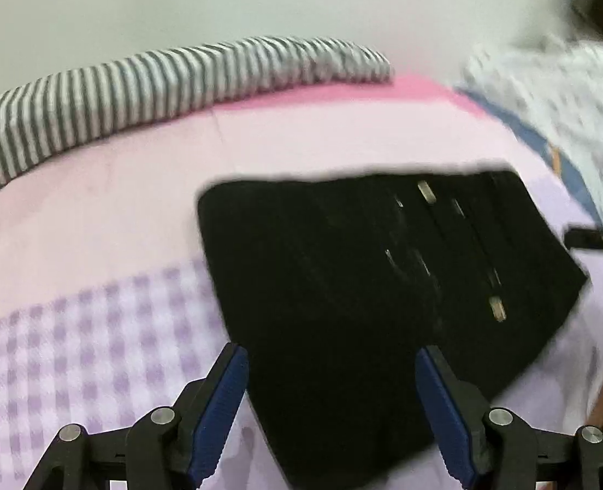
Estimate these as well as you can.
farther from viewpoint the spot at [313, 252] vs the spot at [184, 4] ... spot at [184, 4]
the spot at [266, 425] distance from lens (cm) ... 16.8
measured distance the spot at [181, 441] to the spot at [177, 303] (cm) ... 17.6
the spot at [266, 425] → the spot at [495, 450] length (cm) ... 13.4
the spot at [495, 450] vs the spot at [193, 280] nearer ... spot at [495, 450]
